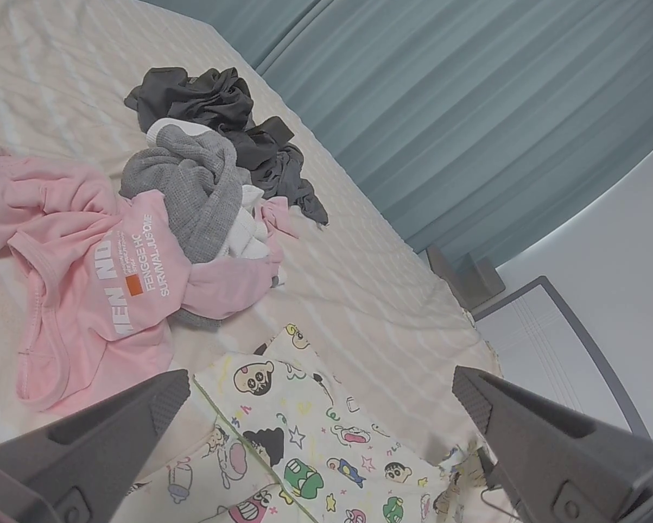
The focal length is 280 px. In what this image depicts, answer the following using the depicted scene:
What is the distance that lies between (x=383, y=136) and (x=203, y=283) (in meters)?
1.29

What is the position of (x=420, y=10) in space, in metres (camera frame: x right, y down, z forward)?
(0.451, -1.148, 0.960)

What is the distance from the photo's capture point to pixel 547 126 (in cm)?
109.7

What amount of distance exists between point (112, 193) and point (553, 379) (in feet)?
4.21

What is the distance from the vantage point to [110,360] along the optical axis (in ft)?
0.63

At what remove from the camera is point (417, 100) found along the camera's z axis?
118.3 cm

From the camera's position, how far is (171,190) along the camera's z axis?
0.25 meters

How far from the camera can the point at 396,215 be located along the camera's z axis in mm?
1498

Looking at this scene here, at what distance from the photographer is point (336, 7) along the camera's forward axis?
3.344 ft

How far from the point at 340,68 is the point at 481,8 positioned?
2.487 ft

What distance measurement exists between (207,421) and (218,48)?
1.18m

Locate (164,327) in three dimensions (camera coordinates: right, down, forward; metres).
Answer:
(-0.140, 0.060, 0.222)

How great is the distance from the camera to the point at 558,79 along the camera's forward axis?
965 millimetres

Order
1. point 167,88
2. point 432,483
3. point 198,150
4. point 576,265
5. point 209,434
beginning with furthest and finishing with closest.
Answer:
point 576,265 → point 432,483 → point 167,88 → point 198,150 → point 209,434

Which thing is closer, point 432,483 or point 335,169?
point 432,483

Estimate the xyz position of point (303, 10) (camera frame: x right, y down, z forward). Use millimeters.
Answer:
(-108, -1212, 1046)

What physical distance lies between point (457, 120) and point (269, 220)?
3.871 feet

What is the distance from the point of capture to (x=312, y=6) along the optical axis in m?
1.04

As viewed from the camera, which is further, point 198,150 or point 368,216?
point 368,216

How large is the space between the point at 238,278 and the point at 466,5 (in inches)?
60.19

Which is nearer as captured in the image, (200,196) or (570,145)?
(200,196)

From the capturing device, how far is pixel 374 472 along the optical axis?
0.35 meters

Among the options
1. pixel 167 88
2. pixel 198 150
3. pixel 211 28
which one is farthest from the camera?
pixel 211 28
